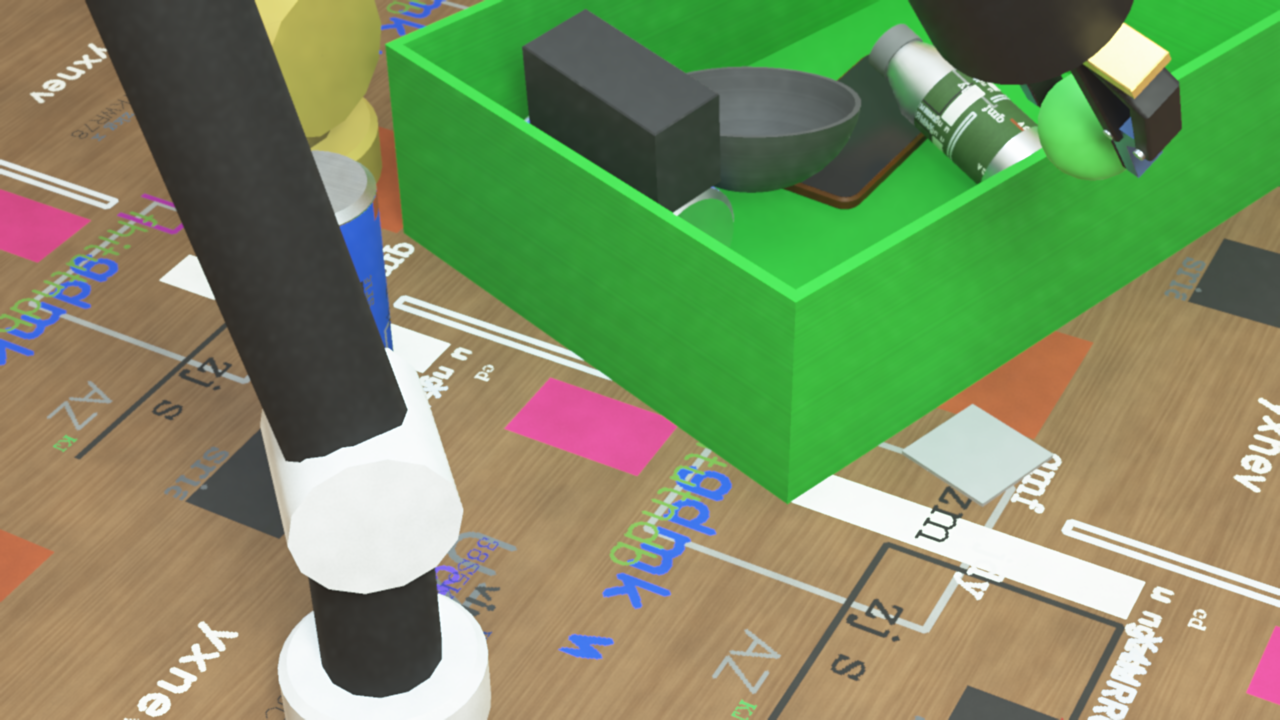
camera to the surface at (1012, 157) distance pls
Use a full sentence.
Seen from the camera, the surface at (1012, 157) lies at a depth of 118.1 cm.

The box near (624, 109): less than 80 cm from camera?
Nope

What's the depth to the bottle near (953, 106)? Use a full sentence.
The estimated depth of the bottle near (953, 106) from the camera is 119.9 cm.

